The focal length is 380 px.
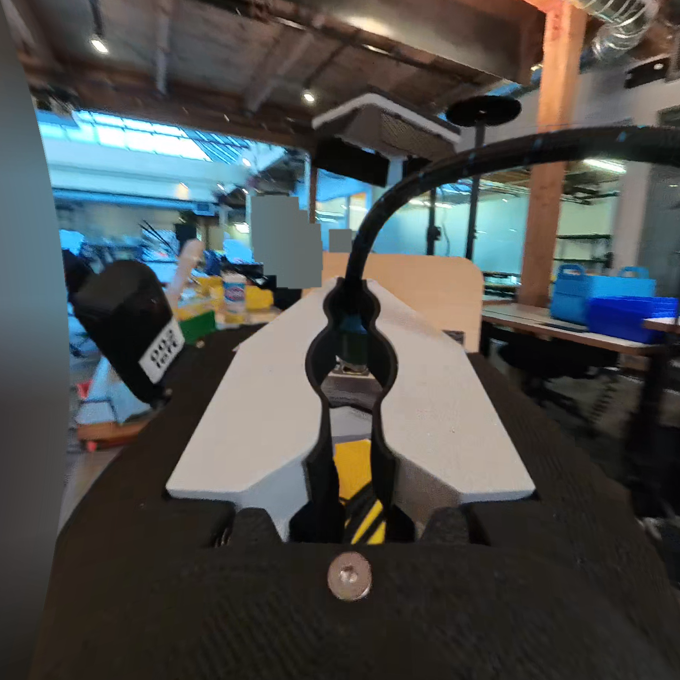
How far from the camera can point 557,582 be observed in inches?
2.05

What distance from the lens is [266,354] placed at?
97 mm

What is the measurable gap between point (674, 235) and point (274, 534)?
14.253 feet

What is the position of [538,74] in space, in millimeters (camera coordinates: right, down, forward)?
(1804, -2440, 3214)

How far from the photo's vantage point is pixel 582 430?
2.414 m

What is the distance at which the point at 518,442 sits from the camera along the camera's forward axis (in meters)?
0.073

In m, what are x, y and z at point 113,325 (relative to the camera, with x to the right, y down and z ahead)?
(-0.123, -0.009, 0.210)

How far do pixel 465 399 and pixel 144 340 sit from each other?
0.213 metres

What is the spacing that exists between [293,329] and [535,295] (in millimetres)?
3171

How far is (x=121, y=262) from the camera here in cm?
22.0

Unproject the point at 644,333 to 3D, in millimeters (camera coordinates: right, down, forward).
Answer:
(1284, -36, 1554)

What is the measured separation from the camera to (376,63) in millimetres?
4268

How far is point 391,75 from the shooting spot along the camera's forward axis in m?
4.468

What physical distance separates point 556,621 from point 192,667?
0.043m

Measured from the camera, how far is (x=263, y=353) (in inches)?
3.83

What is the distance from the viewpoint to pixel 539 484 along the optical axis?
0.217 feet

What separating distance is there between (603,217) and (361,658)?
15.563 ft
